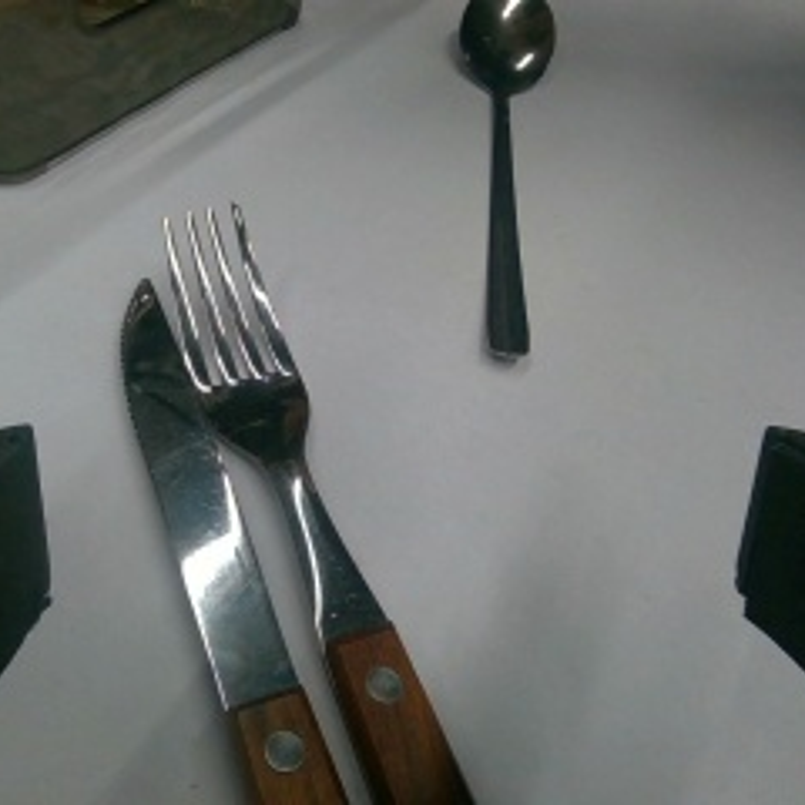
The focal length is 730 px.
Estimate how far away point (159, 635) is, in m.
0.13
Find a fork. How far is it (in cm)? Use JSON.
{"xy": [239, 360], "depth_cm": 17.1}
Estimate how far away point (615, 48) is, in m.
0.29
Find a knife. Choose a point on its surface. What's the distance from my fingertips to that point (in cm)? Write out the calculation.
Where the fingertips would meet: at (387, 451), depth ≈ 11.4 cm
Knife: at (293, 776), depth ≈ 10.9 cm
Ahead = object depth − fingertip depth = 10.9 − 11.4 = -0.5 cm
Right of the fingertips ≈ -1.4 cm
Down from the fingertips ≈ 4.9 cm
Total distance = √(ahead² + right² + down²) = √((-0.5)² + (-1.4)² + 4.9²) = 5.1 cm
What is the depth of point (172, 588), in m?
0.14
